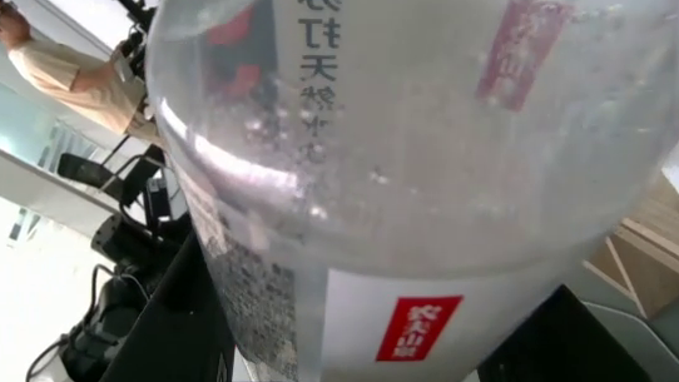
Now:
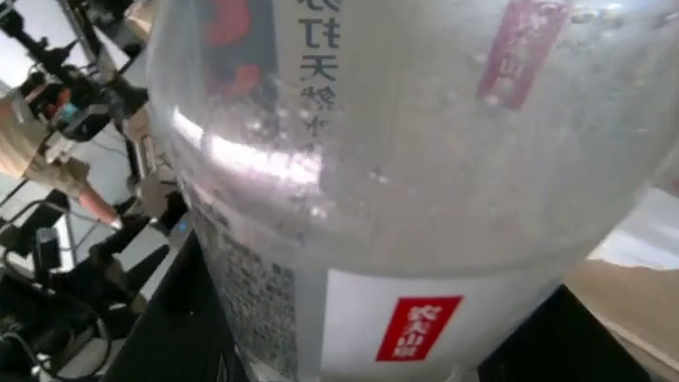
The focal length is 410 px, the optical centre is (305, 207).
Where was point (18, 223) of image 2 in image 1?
[122, 176]
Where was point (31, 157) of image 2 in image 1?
[132, 114]
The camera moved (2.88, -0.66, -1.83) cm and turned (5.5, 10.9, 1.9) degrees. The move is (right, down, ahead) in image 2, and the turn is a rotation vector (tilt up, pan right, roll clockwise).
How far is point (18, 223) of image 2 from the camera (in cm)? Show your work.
Match in image 1: (122, 176)
Lens distortion: small
Without the rotation = (122, 176) rotated by (-5.5, -10.9, -1.9) degrees = (19, 222)
Parallax in x = 19 - 18 = 1 px, too small to triangulate
Estimated depth: about 216.1 cm
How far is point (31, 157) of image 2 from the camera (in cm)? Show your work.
Match in image 1: (132, 114)
Lens distortion: small
Without the rotation = (132, 114) rotated by (-5.5, -10.9, -1.9) degrees = (32, 155)
Parallax in y = 155 - 157 = -2 px, too small to triangulate
Estimated depth: about 189.1 cm
